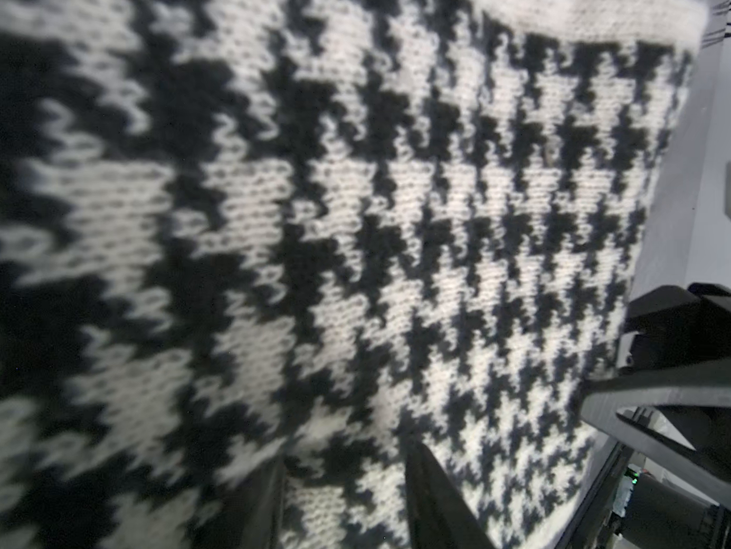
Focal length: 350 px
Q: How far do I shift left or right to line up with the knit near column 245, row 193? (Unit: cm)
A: Something like 1.8 cm left.
